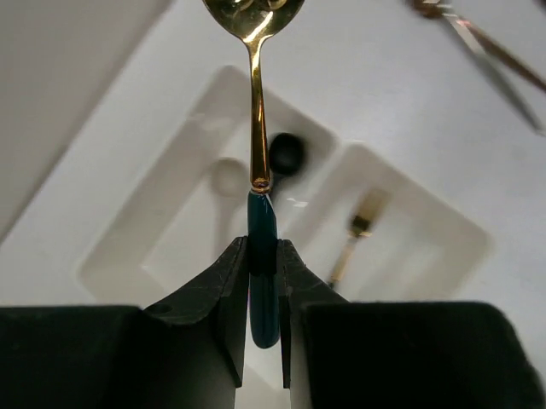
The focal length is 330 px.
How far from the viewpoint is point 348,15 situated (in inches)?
14.82

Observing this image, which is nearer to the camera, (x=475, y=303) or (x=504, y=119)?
(x=475, y=303)

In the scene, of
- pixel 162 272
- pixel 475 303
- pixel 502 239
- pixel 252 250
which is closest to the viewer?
pixel 475 303

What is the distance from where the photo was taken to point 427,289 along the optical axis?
0.335 meters

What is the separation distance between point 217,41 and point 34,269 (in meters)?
0.390

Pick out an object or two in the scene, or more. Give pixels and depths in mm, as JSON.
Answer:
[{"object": "black spoon", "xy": [286, 153], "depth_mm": 348}, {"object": "pale spoon", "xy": [226, 179], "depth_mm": 391}, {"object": "gold spoon", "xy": [256, 111], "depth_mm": 121}]

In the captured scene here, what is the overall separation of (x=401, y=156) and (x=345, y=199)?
7.5cm

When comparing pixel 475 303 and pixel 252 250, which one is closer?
pixel 475 303

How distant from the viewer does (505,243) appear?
0.324 m

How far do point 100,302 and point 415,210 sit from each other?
326 millimetres

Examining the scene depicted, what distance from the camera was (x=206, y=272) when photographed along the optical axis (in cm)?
10.2

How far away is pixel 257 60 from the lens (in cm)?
11.4

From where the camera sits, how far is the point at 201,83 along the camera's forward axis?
0.412 meters

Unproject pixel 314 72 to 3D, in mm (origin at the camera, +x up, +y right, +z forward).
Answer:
(157, 45, 381)

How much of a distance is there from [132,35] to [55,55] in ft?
0.330

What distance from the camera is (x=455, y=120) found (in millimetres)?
343

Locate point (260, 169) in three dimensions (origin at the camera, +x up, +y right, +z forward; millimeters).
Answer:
(15, -6, 127)

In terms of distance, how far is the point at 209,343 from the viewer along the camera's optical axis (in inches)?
2.38
